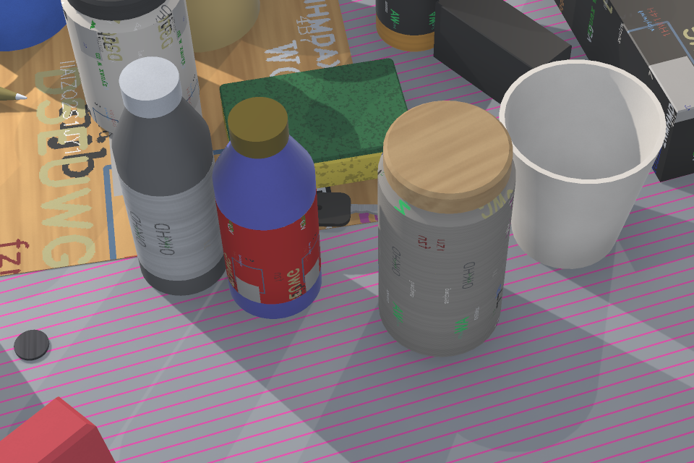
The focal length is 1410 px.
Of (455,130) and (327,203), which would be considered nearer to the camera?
(455,130)

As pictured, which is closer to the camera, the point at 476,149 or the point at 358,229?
the point at 476,149

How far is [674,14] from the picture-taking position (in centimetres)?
84.8

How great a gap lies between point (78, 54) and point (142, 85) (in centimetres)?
15.1

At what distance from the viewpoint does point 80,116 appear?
89.4 centimetres

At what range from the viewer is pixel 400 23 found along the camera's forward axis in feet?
2.969

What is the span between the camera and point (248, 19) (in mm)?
929

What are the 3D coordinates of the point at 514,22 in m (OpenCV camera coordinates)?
(0.103, -0.129, 0.868)

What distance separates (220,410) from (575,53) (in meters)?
0.342

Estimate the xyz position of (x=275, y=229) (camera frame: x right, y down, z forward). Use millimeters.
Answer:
(-37, -1, 733)

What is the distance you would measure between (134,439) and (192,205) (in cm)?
12.9

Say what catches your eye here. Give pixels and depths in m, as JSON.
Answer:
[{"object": "cup", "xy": [580, 142], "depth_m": 0.823}, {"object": "block", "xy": [492, 43], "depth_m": 0.860}]

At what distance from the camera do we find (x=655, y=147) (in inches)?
29.35

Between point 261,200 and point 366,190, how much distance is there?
14.6 cm

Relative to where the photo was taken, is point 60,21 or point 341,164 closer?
point 341,164

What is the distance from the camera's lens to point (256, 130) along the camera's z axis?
27.52 inches

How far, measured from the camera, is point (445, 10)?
0.877m

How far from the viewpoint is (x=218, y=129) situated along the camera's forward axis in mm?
885
